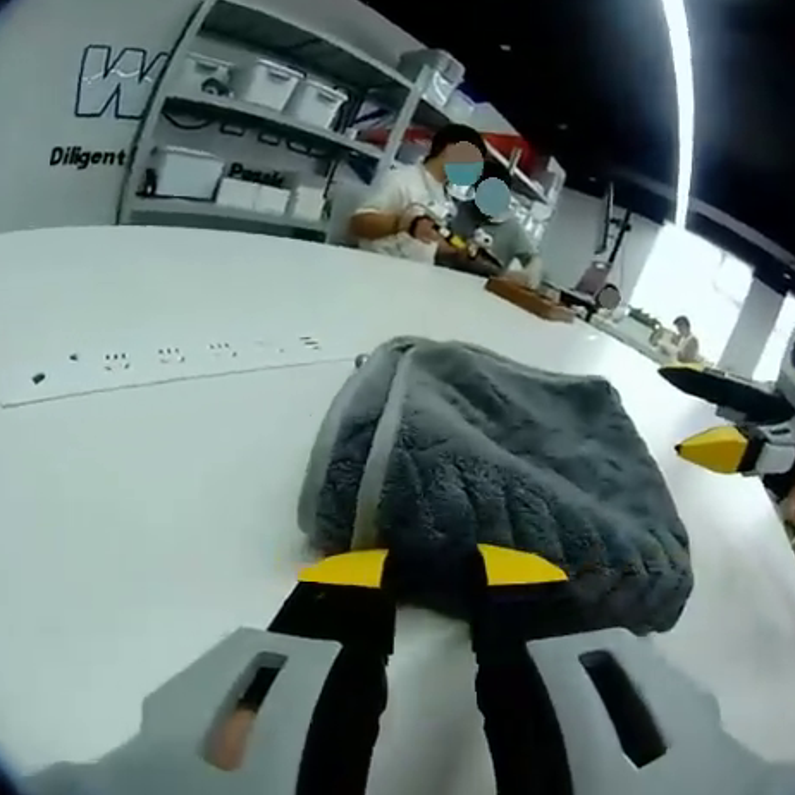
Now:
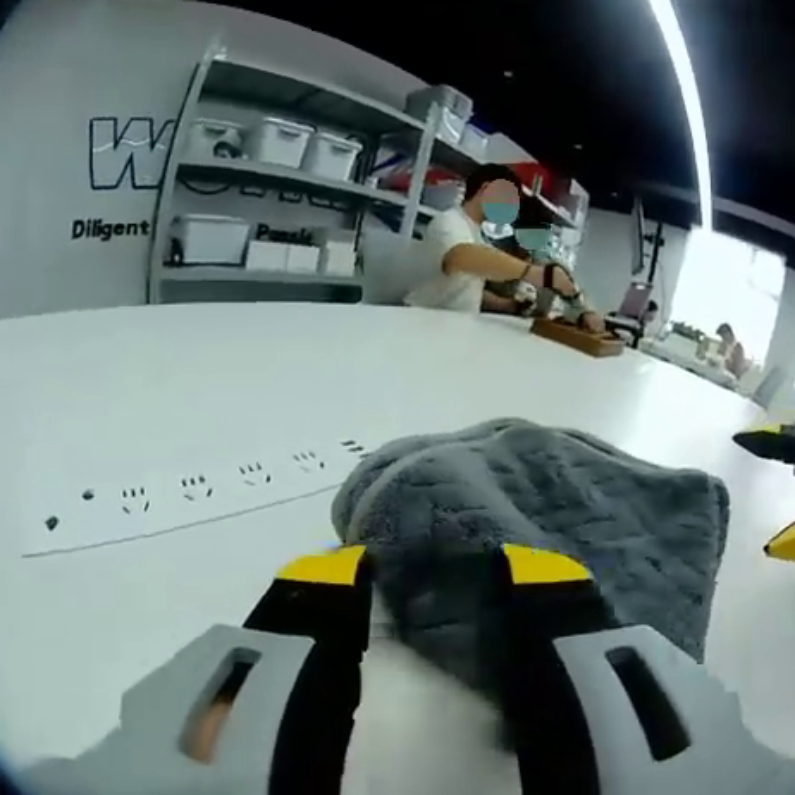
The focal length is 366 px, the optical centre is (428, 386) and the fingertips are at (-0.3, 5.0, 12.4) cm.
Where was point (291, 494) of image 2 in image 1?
[254, 366]
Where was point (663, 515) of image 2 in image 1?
[588, 420]
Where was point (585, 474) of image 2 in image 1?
[515, 391]
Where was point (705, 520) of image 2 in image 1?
[625, 420]
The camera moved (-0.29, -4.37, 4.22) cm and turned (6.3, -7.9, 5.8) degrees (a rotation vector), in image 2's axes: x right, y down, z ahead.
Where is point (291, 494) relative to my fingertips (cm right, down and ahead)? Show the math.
Match in image 1: (254, 366)
Lens distortion: too large to triangulate
Depth ≈ 21.1 cm
Right of the camera ≈ -8.6 cm
Down from the camera ≈ 6.8 cm
Offset = (right, down, depth) − fingertips = (-8.6, 6.8, 21.1) − (-0.3, 5.0, 12.4) = (-8.3, 1.8, 8.7) cm
Is that point where the fingertips would close? no
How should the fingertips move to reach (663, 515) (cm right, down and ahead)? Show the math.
Match in image 1: (588, 420)
Lens distortion: too large to triangulate
Depth ≈ 16.2 cm
Right of the camera ≈ 12.9 cm
Down from the camera ≈ 7.1 cm
Offset = (right, down, depth) − fingertips = (12.9, 7.1, 16.2) − (-0.3, 5.0, 12.4) = (13.2, 2.1, 3.8) cm
Is that point where the fingertips would close? no
